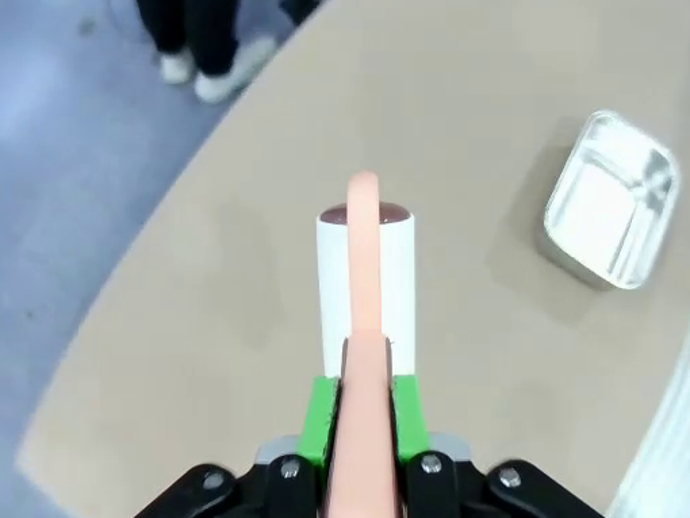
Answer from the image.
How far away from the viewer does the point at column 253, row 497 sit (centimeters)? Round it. 10 centimeters
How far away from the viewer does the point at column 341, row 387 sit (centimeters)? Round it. 14 centimeters
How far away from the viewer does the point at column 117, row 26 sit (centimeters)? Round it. 156 centimeters
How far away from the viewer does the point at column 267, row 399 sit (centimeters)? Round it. 47 centimeters
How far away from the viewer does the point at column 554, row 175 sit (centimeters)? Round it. 53 centimeters
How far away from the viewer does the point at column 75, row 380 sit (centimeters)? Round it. 47 centimeters
